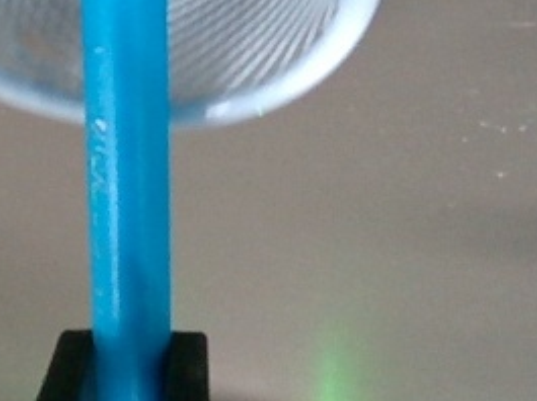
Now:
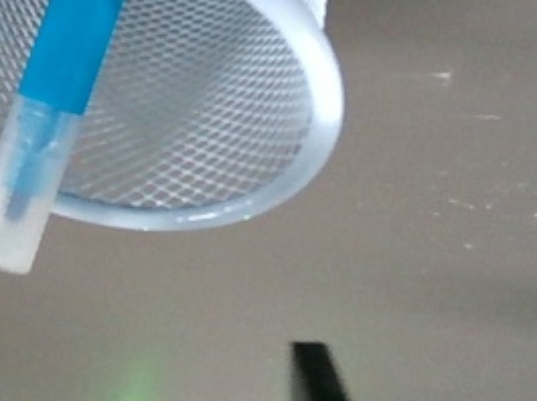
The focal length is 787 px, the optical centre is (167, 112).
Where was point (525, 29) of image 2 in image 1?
out of view
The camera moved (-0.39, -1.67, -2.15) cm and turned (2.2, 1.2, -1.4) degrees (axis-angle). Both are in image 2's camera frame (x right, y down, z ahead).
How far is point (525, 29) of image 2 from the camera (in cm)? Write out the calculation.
Same point in image 1: out of view, so can't triangulate
Depth ~ 23.5 cm
